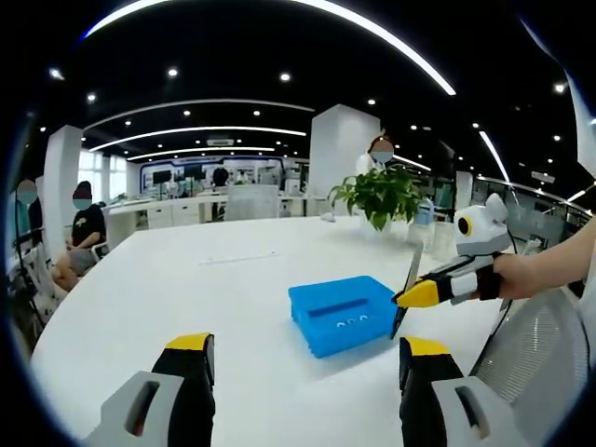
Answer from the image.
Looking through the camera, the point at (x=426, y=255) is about 658 millimetres away.
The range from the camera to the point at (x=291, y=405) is 162 millimetres.
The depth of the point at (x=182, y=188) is 4296 millimetres.
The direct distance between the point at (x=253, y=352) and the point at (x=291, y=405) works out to 99 millimetres.
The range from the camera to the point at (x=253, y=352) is 237 millimetres.
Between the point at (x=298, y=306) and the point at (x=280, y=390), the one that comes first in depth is the point at (x=280, y=390).
